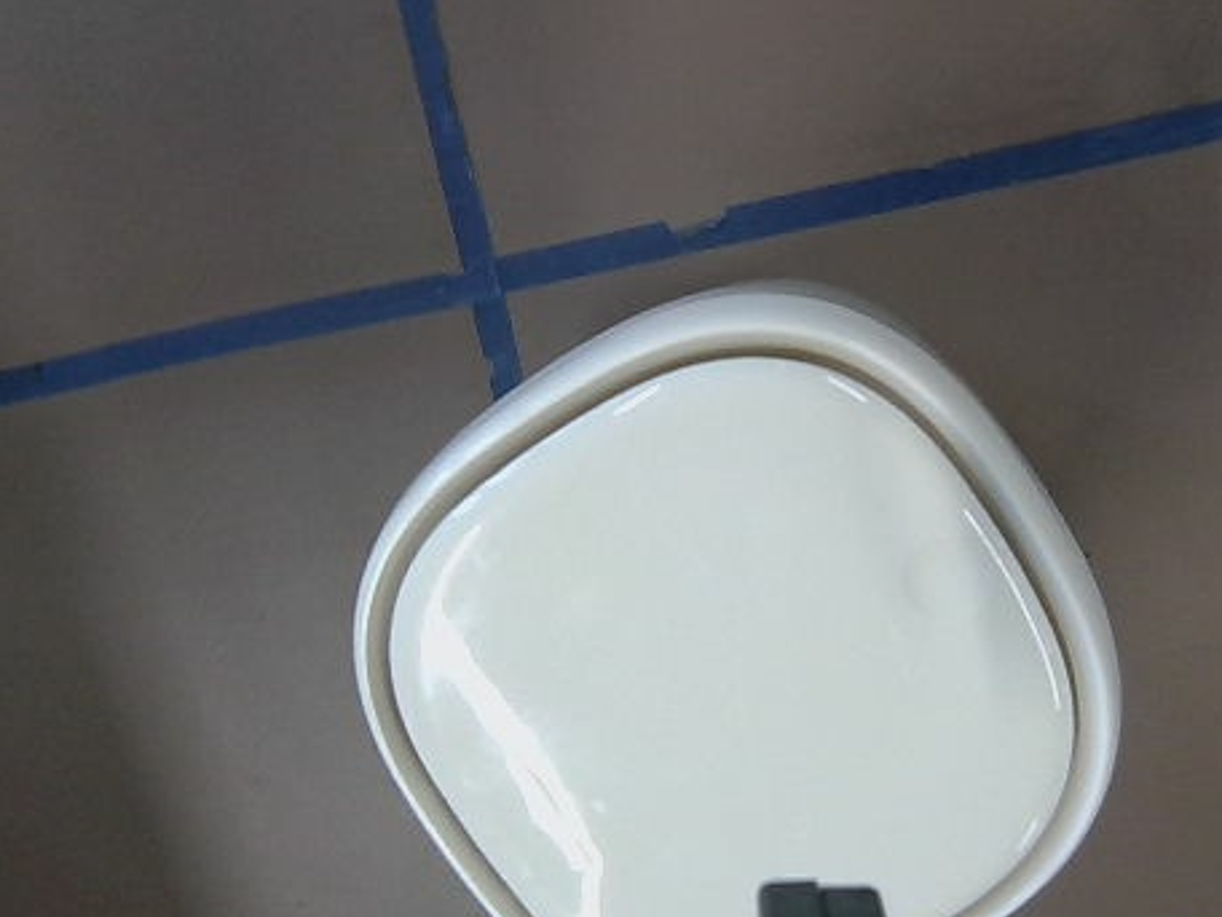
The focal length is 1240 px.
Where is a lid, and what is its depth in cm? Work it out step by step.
Pixel: (730, 618)
Opposite edges: (450, 858), (1030, 472)
Size in pixels = sqrt((1030 - 450)^2 + (858 - 472)^2) = 697 px
Physical size ≈ 13.1 cm
Depth = focal length * physical size / size in pixels = 1240 * 13.1 / 697 = 23.3 cm
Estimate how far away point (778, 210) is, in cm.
33.1
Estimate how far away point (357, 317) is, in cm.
34.8
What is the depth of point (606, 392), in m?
0.21
